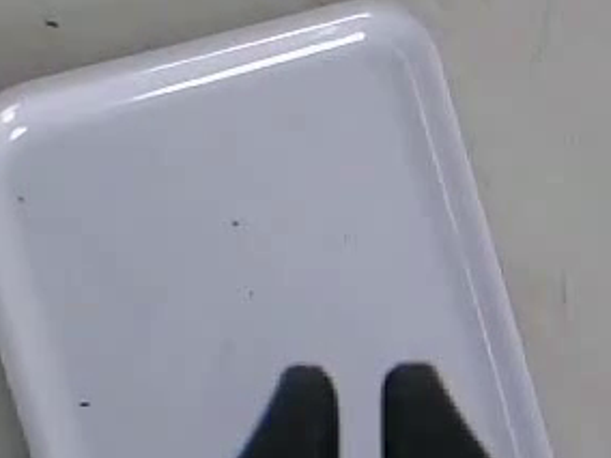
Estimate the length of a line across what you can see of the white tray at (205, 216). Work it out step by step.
True size ≈ 19.6 cm
Edge pixels: (30, 447), (509, 309)
Apparent size = √((509 − 30)² + (447 − 309)²) = 498 px
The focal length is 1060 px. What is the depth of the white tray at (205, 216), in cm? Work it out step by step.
Distance = focal length × true size / apparent size = 1060 × 19.6 / 498 = 41.7 cm
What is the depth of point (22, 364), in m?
0.350
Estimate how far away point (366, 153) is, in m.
0.425
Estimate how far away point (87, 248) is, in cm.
36.7
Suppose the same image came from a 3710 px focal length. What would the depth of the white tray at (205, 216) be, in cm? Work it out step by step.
Distance = focal length × true size / apparent size = 3710 × 19.6 / 498 = 146.0 cm
